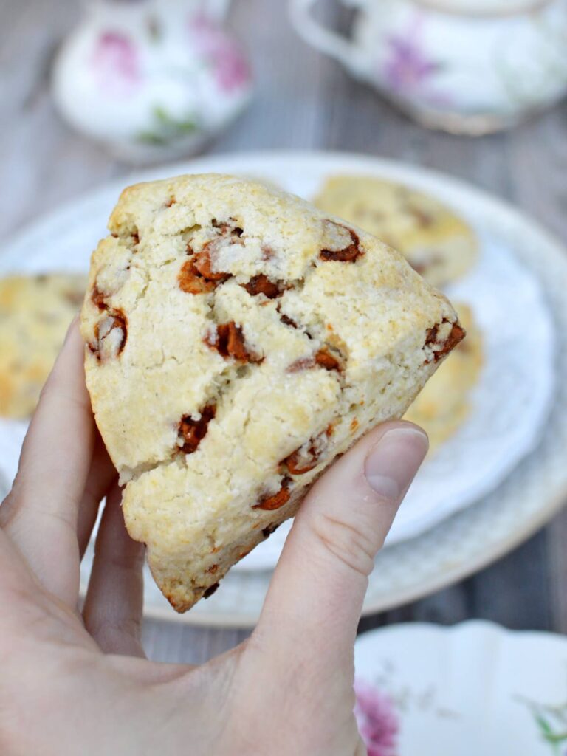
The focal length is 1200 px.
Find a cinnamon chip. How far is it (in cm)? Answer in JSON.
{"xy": [232, 343], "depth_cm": 25.4}
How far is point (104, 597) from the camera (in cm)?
31.3
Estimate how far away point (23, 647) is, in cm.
23.6
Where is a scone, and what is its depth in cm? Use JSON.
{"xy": [242, 359], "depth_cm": 25.5}
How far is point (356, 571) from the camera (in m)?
0.253
